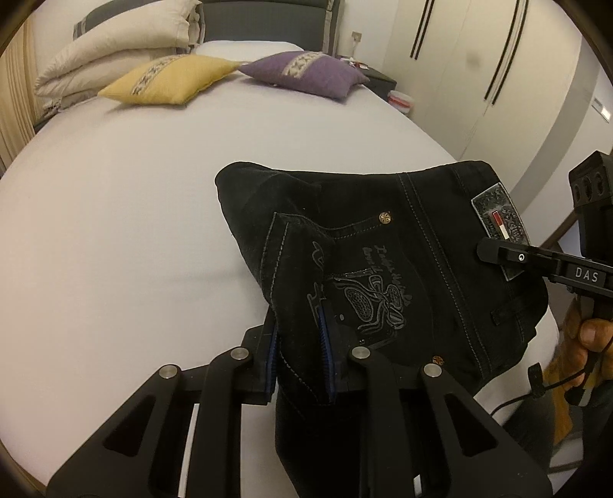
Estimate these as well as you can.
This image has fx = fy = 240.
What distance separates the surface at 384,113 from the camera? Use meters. About 0.819 meters from the camera.
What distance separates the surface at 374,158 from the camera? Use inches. Its depth is about 22.1 inches.
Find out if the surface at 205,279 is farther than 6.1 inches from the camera Yes.
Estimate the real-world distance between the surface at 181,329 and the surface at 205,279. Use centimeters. Roughly 8.0 centimeters.
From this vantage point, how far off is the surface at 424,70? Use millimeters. It's roughly 1380 millimeters from the lens.
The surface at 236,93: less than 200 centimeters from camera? Yes.
